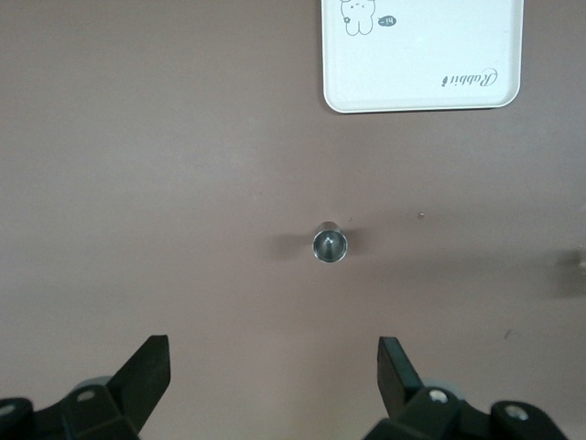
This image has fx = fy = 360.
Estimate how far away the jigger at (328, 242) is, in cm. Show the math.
Real size: about 5.0 cm
Edge pixels: (313, 242), (346, 242)
Size in the image = 346 - 313 = 33 px
Depth = focal length * real size / size in the image = 360 * 5.0 / 33 = 54.5 cm
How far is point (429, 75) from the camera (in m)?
0.566
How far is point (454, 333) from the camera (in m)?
0.618
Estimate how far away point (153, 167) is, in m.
0.597
